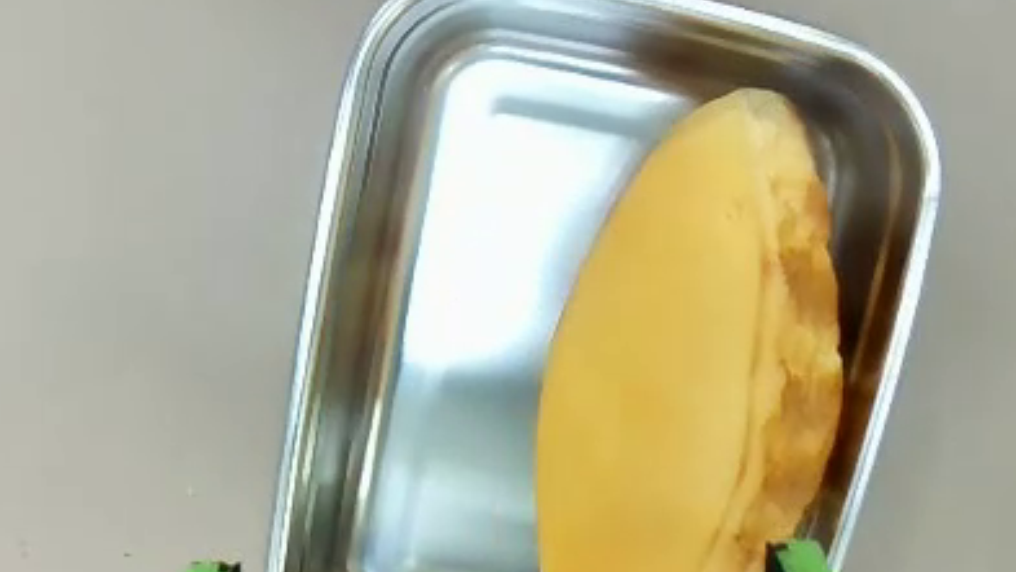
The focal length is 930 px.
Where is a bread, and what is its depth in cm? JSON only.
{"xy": [688, 423], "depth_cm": 19.3}
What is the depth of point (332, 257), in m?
0.19
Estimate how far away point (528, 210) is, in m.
0.24
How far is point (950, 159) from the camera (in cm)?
23.0
